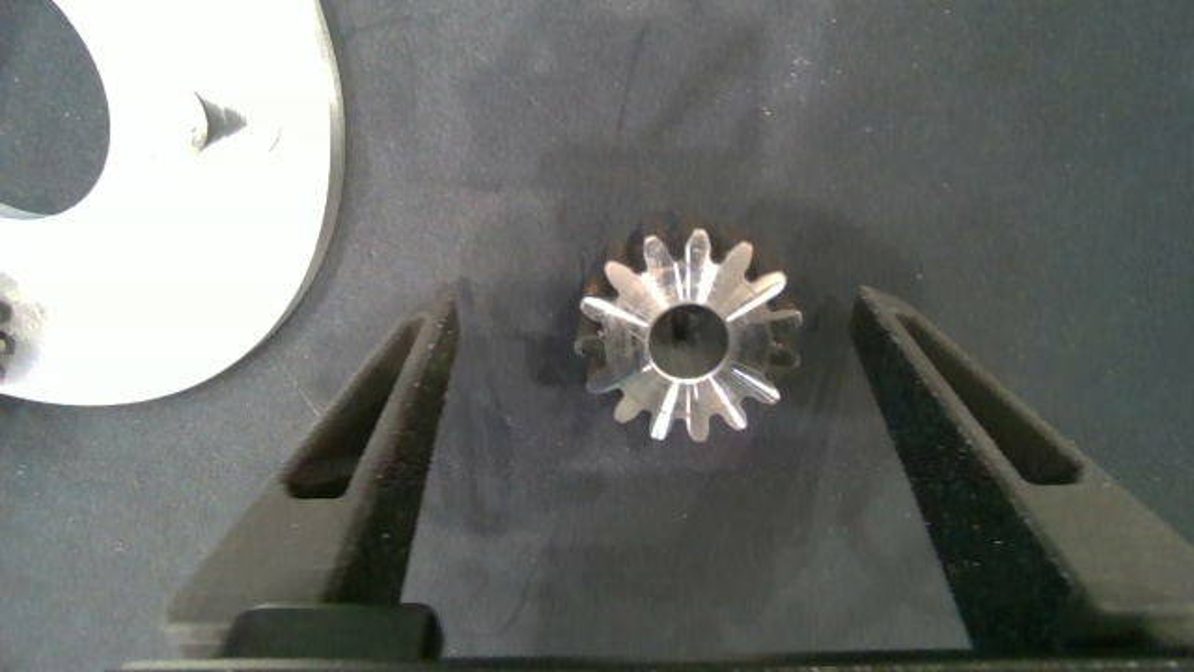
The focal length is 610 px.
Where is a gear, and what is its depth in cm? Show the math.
Location: (665, 346)
Edge pixels: (680, 419), (699, 227)
Span in the image = √((699 − 680)² + (419 − 227)²) = 193 px
True span ≈ 3.6 cm
Depth = focal length × true span ÷ span in the image = 610 × 3.6 ÷ 193 = 11.4 cm
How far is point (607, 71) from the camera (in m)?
0.121
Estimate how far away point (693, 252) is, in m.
0.112
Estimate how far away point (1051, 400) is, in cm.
14.0
